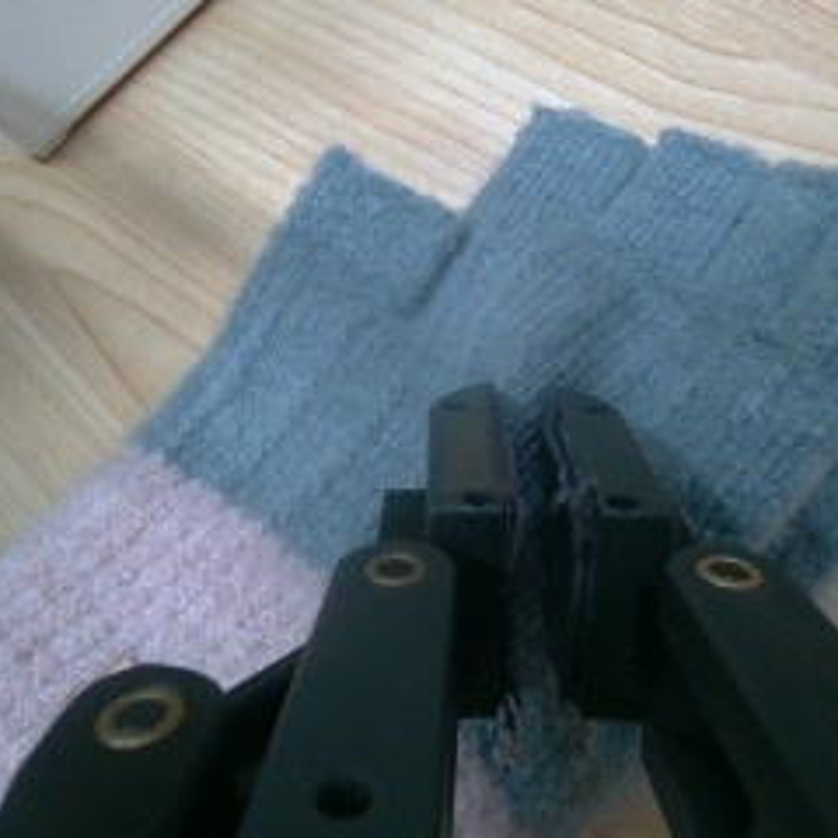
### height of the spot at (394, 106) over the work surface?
It's 0.000 meters up.

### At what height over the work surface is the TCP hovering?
The drop is 0.024 meters.

